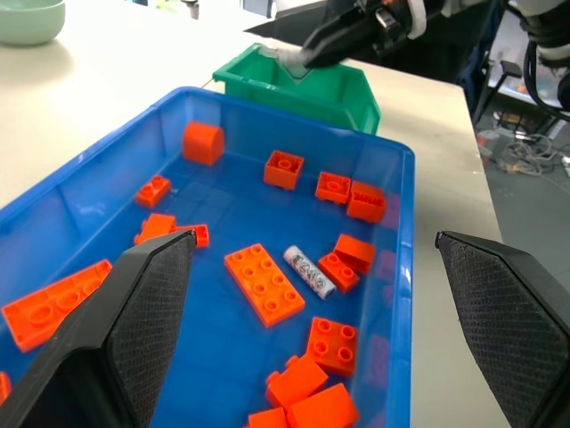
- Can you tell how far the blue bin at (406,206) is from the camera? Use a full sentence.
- The depth at the blue bin at (406,206) is 245 mm.
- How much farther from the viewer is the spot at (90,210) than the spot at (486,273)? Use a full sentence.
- Along the optical axis, the spot at (90,210) lies beyond the spot at (486,273) by 163 mm.
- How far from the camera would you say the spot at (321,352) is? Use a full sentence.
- Along the camera's viewing axis, the spot at (321,352) is 199 mm out.
